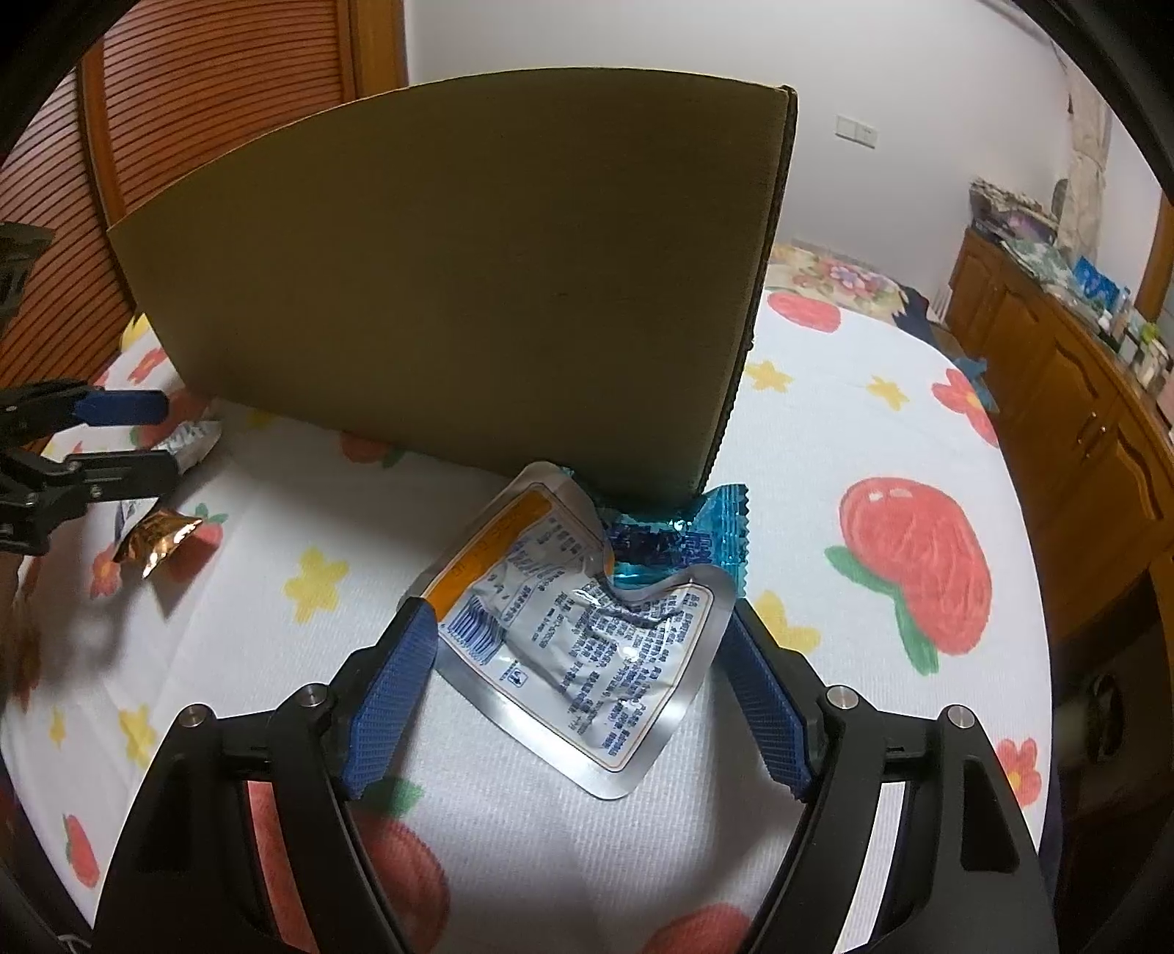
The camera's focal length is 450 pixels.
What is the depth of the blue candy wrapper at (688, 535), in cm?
12.4
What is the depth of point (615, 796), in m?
0.091
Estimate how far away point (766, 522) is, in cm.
14.1
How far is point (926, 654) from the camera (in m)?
0.106
